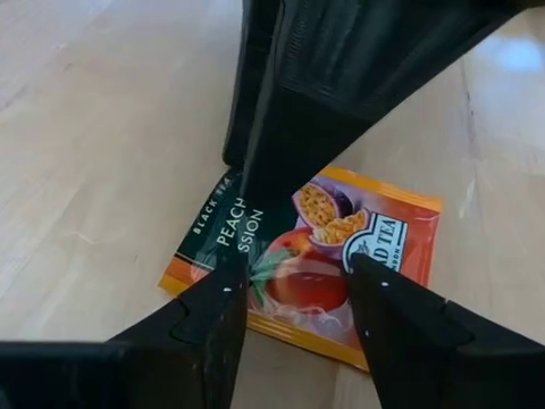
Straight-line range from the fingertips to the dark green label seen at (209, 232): 3.0 cm.
